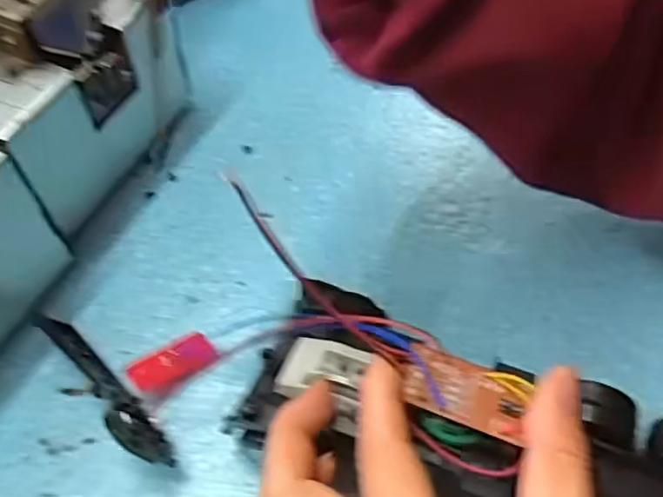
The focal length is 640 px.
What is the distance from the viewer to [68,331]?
28.6 cm

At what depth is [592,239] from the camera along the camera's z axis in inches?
12.78

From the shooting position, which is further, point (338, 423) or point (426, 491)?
point (338, 423)

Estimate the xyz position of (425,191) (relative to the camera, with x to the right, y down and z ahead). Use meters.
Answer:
(0.051, -0.031, 0.347)

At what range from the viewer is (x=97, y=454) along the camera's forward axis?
266mm

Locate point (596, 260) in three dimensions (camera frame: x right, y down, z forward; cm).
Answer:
(13.1, 0.6, 31.8)

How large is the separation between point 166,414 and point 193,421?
0.042 ft

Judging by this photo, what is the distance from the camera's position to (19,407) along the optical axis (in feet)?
0.919

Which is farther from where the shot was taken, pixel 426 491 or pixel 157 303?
pixel 157 303

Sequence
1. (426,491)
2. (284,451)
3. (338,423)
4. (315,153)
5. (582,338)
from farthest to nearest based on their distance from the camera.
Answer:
1. (315,153)
2. (582,338)
3. (338,423)
4. (284,451)
5. (426,491)

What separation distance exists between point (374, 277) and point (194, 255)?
9.2cm

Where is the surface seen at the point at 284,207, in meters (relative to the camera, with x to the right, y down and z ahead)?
(-0.025, -0.022, 0.344)

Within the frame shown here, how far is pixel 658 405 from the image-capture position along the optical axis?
0.892 feet

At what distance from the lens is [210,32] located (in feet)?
1.380

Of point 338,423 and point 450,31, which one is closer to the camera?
point 450,31

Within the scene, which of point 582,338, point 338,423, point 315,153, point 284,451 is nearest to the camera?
point 284,451

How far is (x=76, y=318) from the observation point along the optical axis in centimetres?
30.4

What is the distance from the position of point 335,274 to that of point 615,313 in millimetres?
133

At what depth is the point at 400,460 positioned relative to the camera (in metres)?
0.192

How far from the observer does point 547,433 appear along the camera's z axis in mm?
198

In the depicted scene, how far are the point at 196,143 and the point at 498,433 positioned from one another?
0.803 feet

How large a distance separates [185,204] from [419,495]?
0.214 metres

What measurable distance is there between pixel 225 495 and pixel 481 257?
0.541ft
